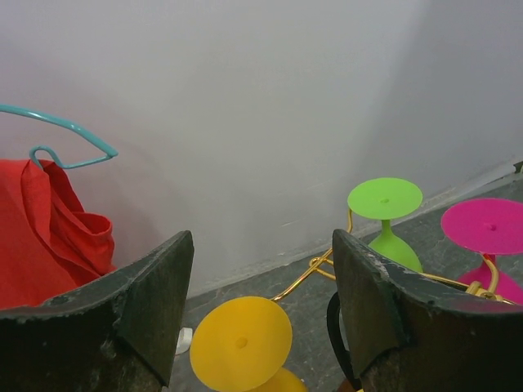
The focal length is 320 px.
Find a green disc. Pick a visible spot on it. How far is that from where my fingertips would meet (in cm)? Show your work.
Where the fingertips would meet: pixel (261, 236), depth ≈ 14.9 cm
Green disc: pixel (384, 199), depth ≈ 33.9 cm
Forward = object depth − fingertip depth = 33.9 − 14.9 = 19.0 cm
Right of the fingertips ≈ 12.8 cm
Down from the fingertips ≈ -1.5 cm
Total distance = √(forward² + right² + down²) = √(19.0² + 12.8² + (-1.5)²) = 23.0 cm
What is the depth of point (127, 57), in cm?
40.6
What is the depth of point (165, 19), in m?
0.395
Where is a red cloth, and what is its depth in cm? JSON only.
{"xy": [57, 247], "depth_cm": 34.0}
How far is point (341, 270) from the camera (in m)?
0.130
